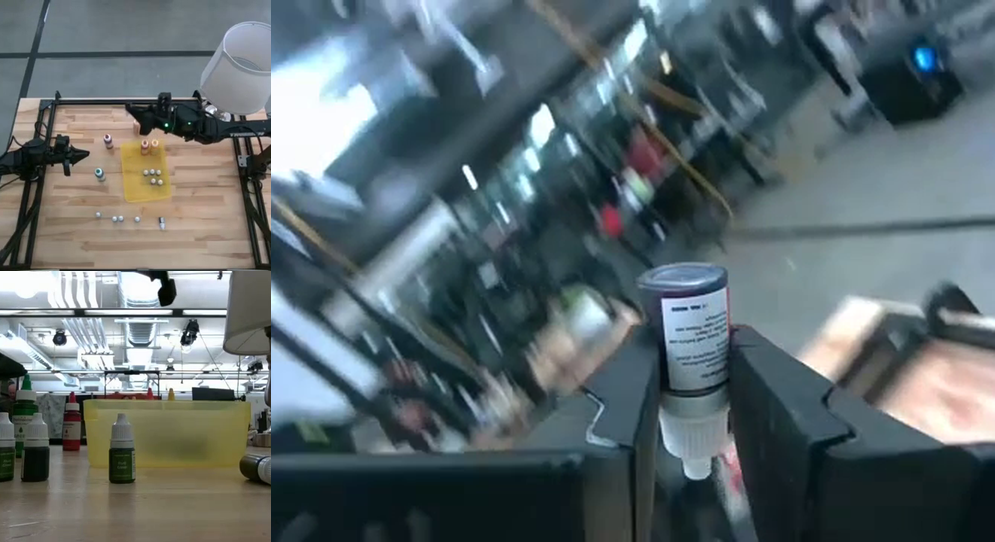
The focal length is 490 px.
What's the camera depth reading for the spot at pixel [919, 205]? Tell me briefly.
Roughly 8 feet.
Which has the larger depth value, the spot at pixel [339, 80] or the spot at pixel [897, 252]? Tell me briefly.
The spot at pixel [339, 80] is the more distant one.
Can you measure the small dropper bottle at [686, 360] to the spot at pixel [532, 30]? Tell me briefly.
About 15 feet, straight-line.
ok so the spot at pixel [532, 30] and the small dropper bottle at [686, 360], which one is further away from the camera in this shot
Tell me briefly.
That's the spot at pixel [532, 30].
